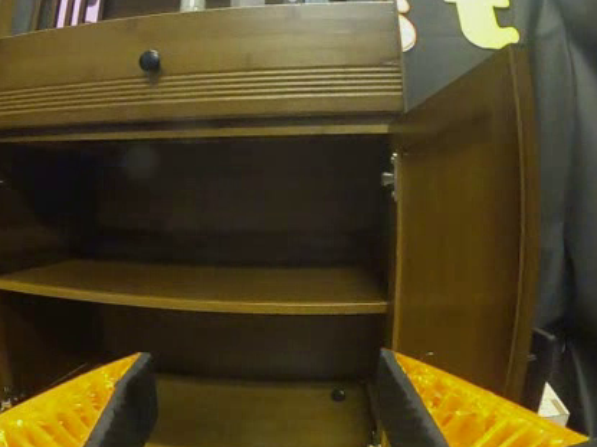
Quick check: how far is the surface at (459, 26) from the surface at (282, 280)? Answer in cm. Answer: Taking depth into account, the surface at (459, 26) and the surface at (282, 280) are 97.2cm apart.
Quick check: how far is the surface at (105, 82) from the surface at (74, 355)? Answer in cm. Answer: Taking depth into account, the surface at (105, 82) and the surface at (74, 355) are 63.7cm apart.
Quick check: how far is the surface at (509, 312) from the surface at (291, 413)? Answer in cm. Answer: Taking depth into account, the surface at (509, 312) and the surface at (291, 413) are 65.6cm apart.
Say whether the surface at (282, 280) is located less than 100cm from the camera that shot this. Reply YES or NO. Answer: YES
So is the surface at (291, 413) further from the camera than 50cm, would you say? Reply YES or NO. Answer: YES
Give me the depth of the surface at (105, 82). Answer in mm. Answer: The range from the camera to the surface at (105, 82) is 486mm.
